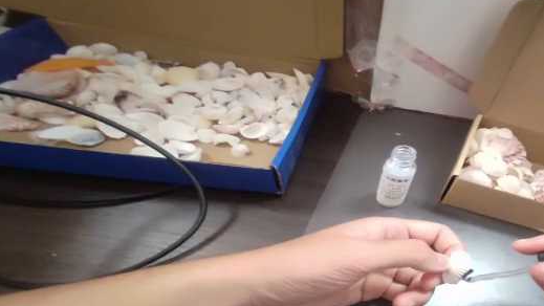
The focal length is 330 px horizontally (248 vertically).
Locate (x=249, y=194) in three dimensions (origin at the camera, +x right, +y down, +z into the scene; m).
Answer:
(-0.017, 0.042, 0.286)

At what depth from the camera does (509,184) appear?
236 millimetres

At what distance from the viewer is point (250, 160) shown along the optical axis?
0.31 m

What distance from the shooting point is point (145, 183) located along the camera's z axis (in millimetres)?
292

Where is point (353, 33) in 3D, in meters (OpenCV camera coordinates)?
(0.076, -0.139, 0.338)

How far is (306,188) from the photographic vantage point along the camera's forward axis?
0.936ft

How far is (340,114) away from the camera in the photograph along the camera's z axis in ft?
1.23

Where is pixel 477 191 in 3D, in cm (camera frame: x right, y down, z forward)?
(15.1, 3.0, 22.5)

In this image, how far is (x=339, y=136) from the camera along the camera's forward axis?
34.3 centimetres

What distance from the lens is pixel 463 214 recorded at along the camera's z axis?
0.25 m

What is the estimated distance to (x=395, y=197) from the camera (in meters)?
0.24

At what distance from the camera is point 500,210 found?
0.22 meters
